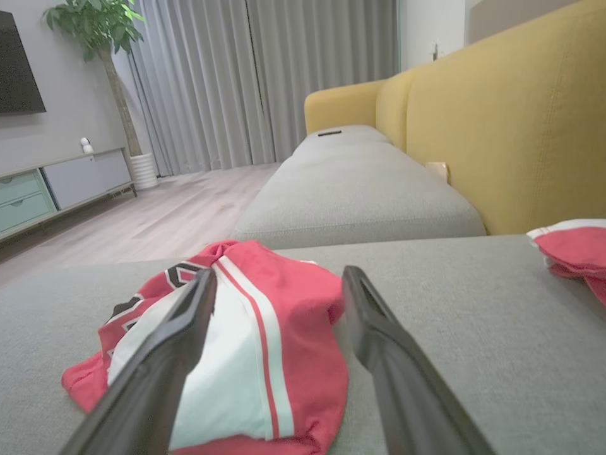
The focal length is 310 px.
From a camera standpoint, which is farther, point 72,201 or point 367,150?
point 72,201

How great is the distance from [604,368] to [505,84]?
22.54 inches

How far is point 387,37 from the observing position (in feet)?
11.240

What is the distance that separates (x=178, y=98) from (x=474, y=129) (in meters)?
3.824

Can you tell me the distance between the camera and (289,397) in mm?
184

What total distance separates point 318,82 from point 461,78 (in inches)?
119.24

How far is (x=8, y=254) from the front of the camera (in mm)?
1863

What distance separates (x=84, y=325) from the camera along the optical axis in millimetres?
332

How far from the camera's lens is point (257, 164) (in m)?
3.980

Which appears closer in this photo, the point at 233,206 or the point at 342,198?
the point at 342,198

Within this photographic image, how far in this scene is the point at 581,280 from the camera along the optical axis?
1.039 feet

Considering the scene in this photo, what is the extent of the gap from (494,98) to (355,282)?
2.403 ft

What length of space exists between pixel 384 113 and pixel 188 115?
2.653 m

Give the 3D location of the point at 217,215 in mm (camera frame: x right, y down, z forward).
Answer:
(-576, -79, 2063)

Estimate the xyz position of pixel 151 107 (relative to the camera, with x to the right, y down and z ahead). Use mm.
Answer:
(-1897, -1504, 3853)

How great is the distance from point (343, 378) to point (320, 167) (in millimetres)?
927

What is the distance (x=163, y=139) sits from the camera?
3.979 meters

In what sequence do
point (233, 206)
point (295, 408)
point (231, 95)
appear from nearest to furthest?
point (295, 408) < point (233, 206) < point (231, 95)

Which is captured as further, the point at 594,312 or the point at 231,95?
the point at 231,95

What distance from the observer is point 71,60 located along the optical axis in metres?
2.826

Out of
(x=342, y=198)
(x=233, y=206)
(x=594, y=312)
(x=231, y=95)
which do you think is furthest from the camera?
(x=231, y=95)

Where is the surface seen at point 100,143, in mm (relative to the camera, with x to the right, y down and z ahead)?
(-2108, -883, 3110)

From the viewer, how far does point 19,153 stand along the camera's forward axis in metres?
2.235
